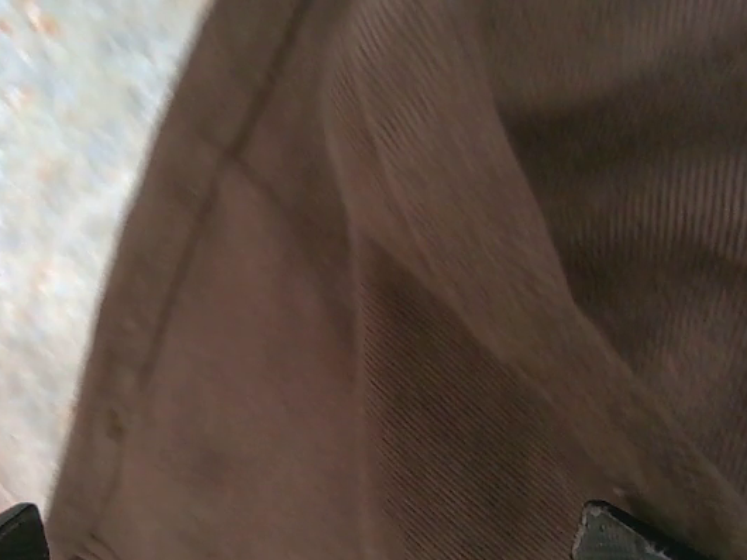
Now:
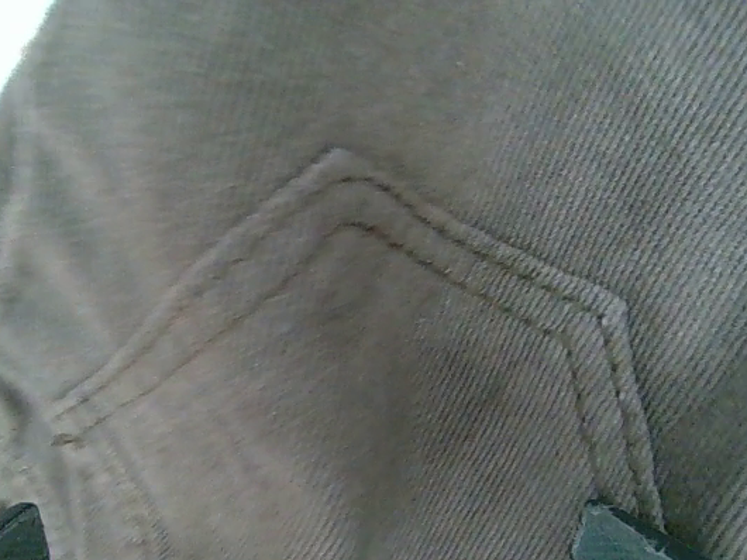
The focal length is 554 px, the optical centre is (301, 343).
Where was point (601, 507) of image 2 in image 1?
on the gripper
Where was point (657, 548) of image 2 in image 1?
on the gripper
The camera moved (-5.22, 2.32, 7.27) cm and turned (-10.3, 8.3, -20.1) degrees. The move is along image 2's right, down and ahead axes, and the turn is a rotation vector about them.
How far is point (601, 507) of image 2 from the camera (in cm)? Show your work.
In image 1: it moves with the camera, so can't triangulate
Estimated depth ≈ 8.8 cm
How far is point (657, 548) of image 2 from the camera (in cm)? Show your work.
In image 1: it moves with the camera, so can't triangulate
Estimated depth ≈ 7.3 cm
